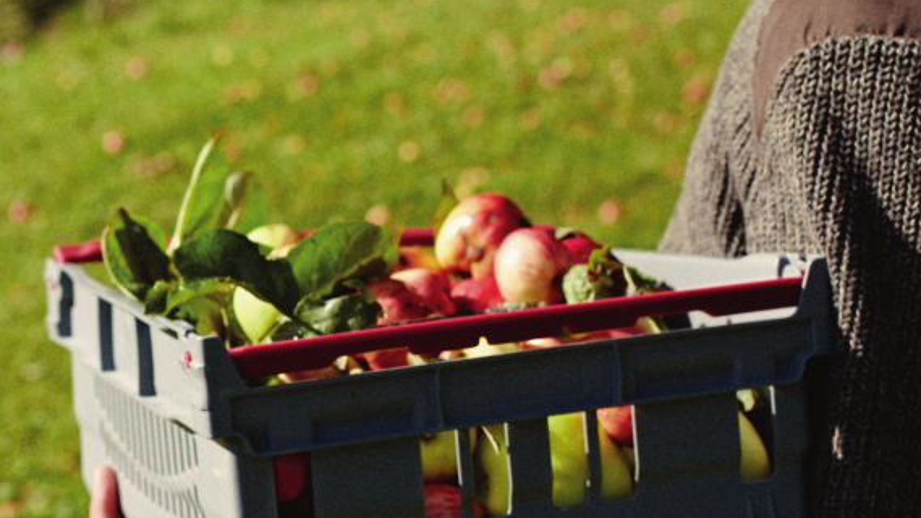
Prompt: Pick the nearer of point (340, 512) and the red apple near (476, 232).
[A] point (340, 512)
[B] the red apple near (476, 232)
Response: A

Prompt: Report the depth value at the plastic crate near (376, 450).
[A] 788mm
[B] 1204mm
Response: B

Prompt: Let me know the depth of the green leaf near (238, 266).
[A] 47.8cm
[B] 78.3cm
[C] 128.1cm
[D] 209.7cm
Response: C

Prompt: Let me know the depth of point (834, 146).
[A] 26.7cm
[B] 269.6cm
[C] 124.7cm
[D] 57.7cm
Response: C

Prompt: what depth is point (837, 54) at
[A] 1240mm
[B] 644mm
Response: A

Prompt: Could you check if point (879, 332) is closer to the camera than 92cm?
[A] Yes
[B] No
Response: B

